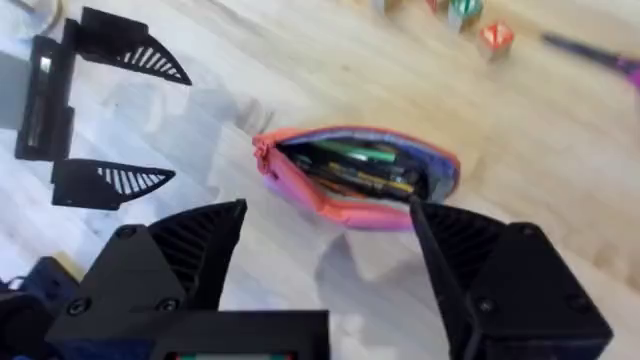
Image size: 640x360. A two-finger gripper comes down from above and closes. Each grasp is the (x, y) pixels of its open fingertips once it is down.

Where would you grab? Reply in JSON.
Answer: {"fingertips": [[487, 75], [493, 18]]}

